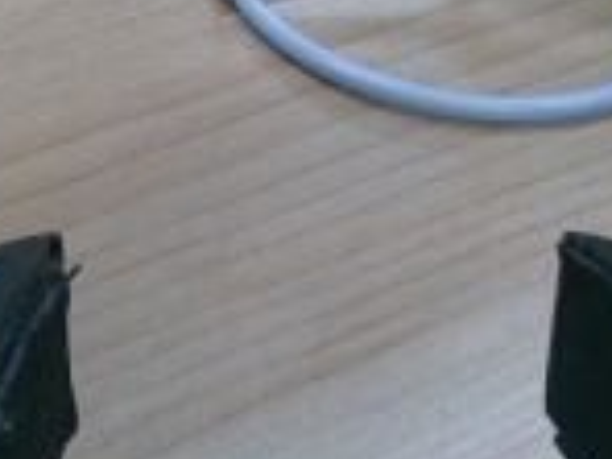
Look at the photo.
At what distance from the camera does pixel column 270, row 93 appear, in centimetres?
21 centimetres
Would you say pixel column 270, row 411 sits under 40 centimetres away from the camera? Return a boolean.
True
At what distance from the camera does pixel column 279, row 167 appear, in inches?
8 inches
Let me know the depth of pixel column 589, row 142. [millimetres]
205 millimetres
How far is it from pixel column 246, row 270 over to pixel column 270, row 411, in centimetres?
3 centimetres
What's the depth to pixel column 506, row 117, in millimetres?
205 millimetres
